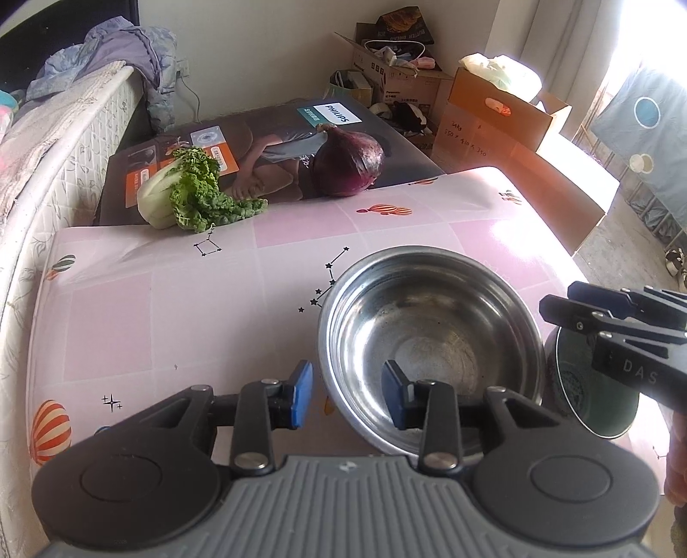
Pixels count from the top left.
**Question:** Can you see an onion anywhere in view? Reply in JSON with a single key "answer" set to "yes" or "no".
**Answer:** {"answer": "yes"}

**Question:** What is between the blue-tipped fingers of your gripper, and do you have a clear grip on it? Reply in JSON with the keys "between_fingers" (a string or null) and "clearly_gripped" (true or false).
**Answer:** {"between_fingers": "rim of a metal bowl", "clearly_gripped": false}

**Question:** depth check: the green bowl located at (x=592, y=399) beyond the point at (x=592, y=464)? (Y/N)
**Answer:** Y

**Question:** Tell me the distance between the camera and the flat printed box located at (x=275, y=142). Measure in inches. Roughly is fine. Write numbers in words.
**Answer:** twenty inches

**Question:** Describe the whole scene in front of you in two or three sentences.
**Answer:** My open gripper with blue fingertips is over a pink patterned table, at the rim of a shiny metal bowl, and a second black gripper is by a dark green bowl on the right. A leafy green vegetable and a purple onion sit at the far side. Behind the table are cardboard boxes, and a bed with a white mattress is on the left.

**Question:** If you stretched a string from the steel bowl located at (x=430, y=339) straight to the green bowl located at (x=592, y=399), how long would it be? Measure in inches. Roughly is fine. Write numbers in words.
**Answer:** seven inches

**Question:** Which is farther away in this picture, the pink patterned table located at (x=172, y=309) or the point at (x=94, y=219)?
**Answer:** the point at (x=94, y=219)

